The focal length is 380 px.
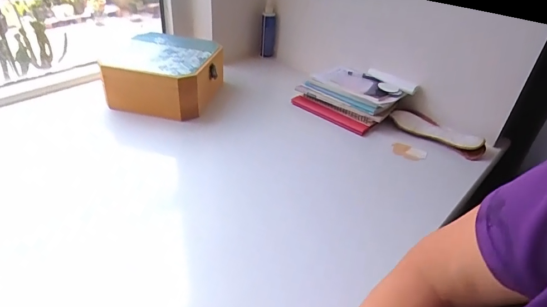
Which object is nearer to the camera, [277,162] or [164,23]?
[164,23]

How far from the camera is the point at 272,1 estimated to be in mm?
1001

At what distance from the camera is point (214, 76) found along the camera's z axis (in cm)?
90.3

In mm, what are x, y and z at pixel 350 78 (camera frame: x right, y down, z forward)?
(205, -202, 1022)

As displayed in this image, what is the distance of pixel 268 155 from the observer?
3.790 ft

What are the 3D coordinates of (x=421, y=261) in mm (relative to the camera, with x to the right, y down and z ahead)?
(136, 99, 349)

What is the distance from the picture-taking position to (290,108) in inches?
38.50

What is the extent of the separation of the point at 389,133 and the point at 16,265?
1.19 meters

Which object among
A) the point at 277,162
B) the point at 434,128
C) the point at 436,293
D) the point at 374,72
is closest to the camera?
the point at 436,293

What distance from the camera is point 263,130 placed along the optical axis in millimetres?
1071

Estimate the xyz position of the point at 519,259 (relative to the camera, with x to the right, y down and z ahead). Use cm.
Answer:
(16.9, 7.3, 26.3)

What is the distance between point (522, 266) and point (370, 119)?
682mm

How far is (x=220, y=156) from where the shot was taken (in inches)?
46.04

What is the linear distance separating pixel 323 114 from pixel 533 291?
71.8 cm

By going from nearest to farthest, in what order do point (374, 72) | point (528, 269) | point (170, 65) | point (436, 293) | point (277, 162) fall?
1. point (528, 269)
2. point (436, 293)
3. point (170, 65)
4. point (374, 72)
5. point (277, 162)

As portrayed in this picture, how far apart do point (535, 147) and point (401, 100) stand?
0.32m

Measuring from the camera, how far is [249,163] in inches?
46.94

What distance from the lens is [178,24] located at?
118.5 centimetres

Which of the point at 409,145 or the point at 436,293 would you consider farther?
the point at 409,145

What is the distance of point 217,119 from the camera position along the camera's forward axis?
1.03 m

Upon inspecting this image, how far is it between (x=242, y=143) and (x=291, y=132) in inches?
6.32

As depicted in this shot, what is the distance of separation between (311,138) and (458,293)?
74.0 cm

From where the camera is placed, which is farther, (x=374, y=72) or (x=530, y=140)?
(x=374, y=72)
